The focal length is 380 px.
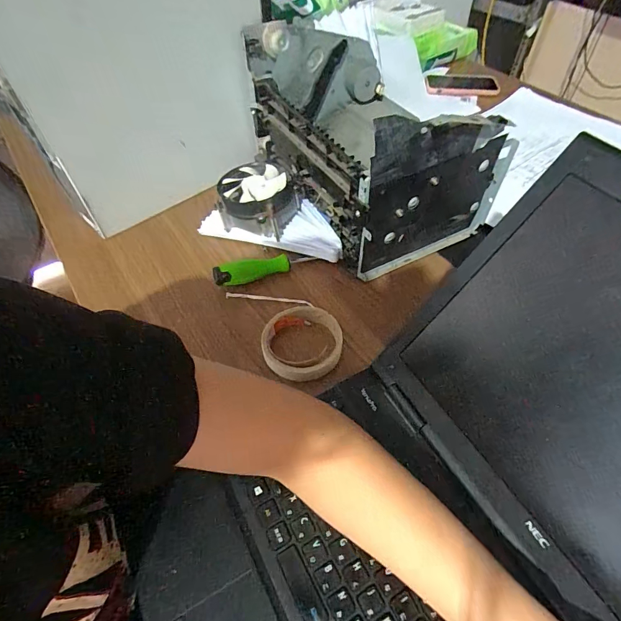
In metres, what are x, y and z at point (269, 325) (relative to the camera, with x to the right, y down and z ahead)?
(-0.045, 0.017, 0.421)

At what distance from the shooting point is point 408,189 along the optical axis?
41.4cm

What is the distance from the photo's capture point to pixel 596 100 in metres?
1.556

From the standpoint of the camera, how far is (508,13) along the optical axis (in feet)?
5.705

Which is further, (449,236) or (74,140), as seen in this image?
(74,140)

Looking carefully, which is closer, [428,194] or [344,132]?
[428,194]

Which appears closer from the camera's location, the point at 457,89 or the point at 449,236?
the point at 449,236

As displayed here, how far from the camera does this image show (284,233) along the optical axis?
1.715 feet

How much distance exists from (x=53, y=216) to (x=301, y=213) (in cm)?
37.1

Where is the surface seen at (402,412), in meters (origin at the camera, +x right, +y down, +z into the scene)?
(0.087, 0.096, 0.345)

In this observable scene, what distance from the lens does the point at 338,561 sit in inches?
10.77

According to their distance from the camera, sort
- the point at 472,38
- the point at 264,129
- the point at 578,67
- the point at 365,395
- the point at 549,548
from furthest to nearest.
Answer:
the point at 578,67 → the point at 472,38 → the point at 264,129 → the point at 365,395 → the point at 549,548

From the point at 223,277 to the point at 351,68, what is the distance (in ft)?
1.263

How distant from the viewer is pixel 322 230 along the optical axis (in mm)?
515

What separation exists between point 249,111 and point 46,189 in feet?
1.016

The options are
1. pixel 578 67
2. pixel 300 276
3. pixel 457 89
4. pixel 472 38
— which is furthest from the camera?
pixel 578 67

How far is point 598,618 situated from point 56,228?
2.484 feet

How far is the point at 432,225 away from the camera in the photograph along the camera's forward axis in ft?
1.572

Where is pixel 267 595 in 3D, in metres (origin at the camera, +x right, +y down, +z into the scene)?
(-0.031, 0.208, 0.264)

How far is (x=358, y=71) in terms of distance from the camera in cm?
58.8

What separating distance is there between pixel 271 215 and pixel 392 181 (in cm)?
16.1

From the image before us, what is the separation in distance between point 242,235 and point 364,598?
434 millimetres

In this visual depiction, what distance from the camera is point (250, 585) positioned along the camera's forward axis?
26.8 cm
